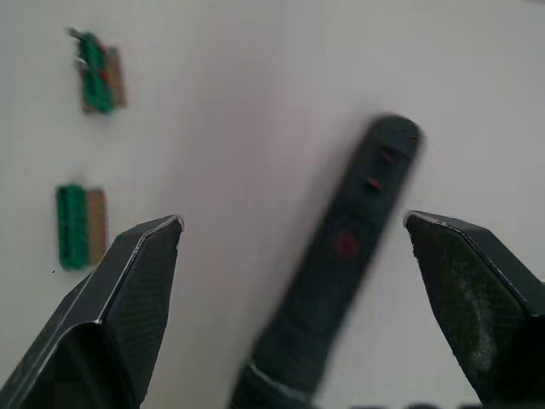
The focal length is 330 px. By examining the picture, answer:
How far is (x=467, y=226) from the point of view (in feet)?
0.26

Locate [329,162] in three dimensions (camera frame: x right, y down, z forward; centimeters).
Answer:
(3.3, -2.4, 20.1)

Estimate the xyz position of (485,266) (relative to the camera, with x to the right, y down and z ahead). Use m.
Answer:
(0.042, 0.013, 0.066)

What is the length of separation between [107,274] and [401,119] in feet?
0.56

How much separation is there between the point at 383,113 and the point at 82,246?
194 millimetres

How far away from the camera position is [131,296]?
6.5 centimetres

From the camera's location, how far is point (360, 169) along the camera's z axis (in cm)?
18.2

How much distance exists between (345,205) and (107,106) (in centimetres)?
15.9

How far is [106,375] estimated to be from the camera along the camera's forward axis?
0.06 metres

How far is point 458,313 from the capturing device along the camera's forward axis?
0.246ft

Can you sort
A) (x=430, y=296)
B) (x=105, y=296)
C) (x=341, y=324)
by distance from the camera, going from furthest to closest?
(x=341, y=324), (x=430, y=296), (x=105, y=296)

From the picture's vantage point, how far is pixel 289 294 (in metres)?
0.17

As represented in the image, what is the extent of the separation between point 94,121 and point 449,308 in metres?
0.22

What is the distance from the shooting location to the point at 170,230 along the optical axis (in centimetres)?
9.1

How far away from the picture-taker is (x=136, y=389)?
66 millimetres

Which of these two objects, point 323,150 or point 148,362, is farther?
point 323,150

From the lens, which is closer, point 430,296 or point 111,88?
point 430,296

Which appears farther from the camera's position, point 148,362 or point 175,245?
point 175,245

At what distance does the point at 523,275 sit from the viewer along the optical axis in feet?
0.21

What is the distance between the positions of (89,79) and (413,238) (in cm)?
21.2

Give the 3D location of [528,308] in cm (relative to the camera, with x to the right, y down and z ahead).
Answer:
(4.4, 1.9, 5.8)

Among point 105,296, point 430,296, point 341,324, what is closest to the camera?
point 105,296
